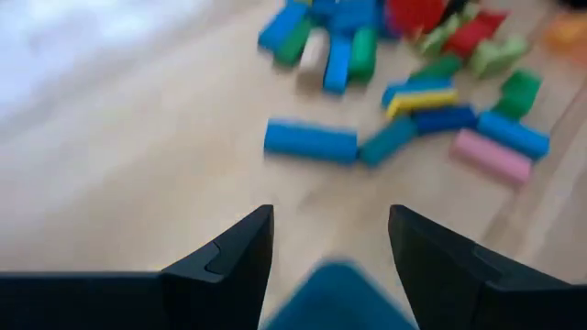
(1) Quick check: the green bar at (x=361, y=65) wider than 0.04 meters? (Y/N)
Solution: N
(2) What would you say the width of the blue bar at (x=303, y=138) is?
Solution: 0.034 meters
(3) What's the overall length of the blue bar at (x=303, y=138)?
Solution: 0.091 meters
